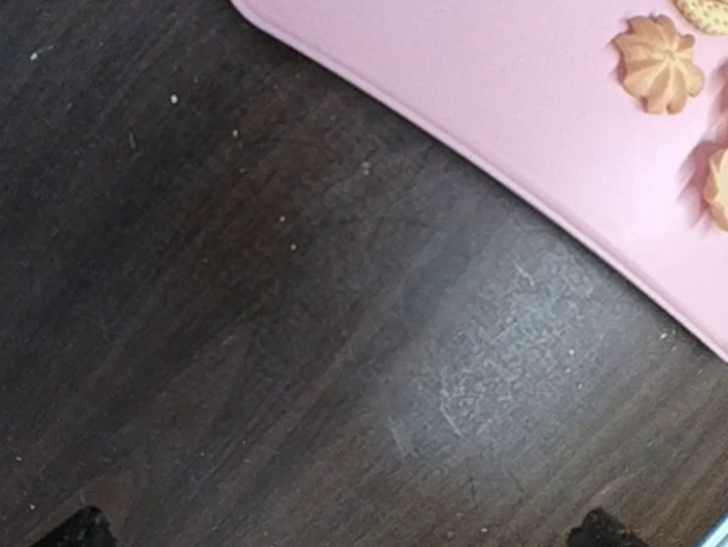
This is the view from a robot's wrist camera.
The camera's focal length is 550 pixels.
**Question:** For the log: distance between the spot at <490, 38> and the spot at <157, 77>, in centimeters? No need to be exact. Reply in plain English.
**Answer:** Between the spot at <490, 38> and the spot at <157, 77>, the distance is 13cm.

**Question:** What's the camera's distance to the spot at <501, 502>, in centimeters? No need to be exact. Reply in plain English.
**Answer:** The range from the camera to the spot at <501, 502> is 23cm.

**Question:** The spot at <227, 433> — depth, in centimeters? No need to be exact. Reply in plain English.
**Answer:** The spot at <227, 433> sits 21cm from the camera.

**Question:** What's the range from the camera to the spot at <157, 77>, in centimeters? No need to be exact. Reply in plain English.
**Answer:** The camera sees the spot at <157, 77> at a depth of 19cm.

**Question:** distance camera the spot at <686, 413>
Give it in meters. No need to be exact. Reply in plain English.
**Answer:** From the viewpoint of this photo, the spot at <686, 413> is 0.23m away.

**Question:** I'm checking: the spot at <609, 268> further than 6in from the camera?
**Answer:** yes

